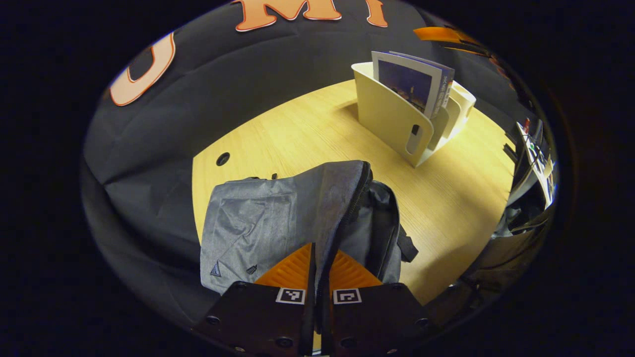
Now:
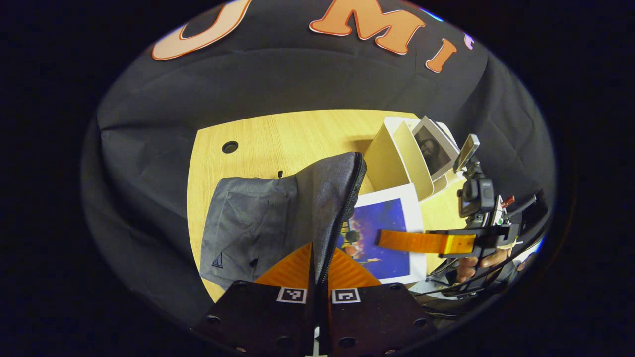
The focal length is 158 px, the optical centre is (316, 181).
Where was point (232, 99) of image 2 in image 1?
[209, 115]
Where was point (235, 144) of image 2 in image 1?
[227, 154]
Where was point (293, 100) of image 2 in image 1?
[267, 96]
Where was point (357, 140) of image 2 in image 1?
[346, 105]
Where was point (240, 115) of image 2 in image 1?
[224, 128]
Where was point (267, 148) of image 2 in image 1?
[257, 145]
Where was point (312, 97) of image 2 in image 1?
[283, 86]
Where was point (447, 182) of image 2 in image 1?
[462, 110]
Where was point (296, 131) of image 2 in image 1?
[282, 121]
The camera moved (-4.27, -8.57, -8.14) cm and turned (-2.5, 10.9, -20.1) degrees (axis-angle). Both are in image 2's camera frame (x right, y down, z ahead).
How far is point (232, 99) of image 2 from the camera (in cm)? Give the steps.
Same point in image 1: (209, 115)
Lens distortion: too large to triangulate
Depth ≈ 41.0 cm
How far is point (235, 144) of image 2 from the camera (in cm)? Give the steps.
Same point in image 1: (227, 154)
Lens distortion: too large to triangulate
Depth ≈ 47.2 cm
